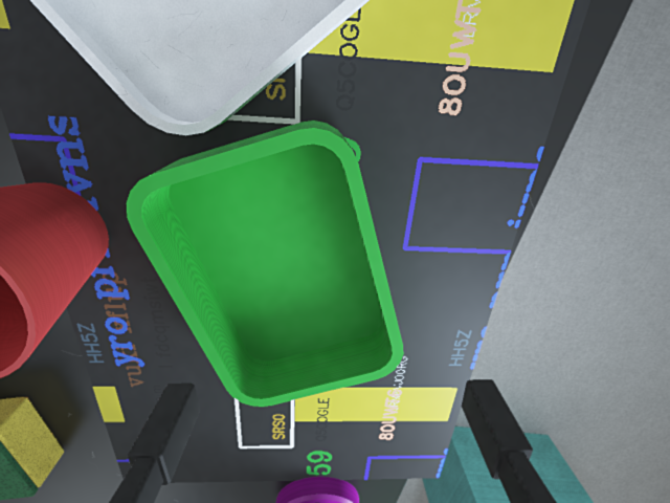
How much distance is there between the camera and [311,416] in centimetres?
31.2

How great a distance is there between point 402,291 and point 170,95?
0.197 metres

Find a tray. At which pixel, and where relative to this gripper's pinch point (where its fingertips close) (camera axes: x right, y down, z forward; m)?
(273, 262), offset (-0.042, -0.039, 0.128)

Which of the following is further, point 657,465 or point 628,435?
point 657,465

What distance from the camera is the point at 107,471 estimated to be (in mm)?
330

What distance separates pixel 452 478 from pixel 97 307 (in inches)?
52.92

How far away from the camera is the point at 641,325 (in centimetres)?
113.2

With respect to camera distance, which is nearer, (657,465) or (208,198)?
(208,198)

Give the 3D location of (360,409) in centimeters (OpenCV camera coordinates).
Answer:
(2.3, 14.4, 31.2)

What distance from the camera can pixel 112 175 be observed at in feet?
0.688

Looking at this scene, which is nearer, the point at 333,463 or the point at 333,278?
the point at 333,278

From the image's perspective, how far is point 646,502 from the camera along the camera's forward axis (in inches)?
63.60

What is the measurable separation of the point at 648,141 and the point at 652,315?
1.974ft

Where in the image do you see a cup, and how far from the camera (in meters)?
(42, 262), 0.160 meters

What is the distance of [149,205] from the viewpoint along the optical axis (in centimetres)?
18.7

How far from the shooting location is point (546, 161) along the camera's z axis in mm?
222

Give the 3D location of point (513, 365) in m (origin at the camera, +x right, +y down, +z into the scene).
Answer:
(0.617, 0.393, 1.179)

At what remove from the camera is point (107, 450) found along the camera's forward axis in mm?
317

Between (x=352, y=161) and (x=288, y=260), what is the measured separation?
0.093 metres
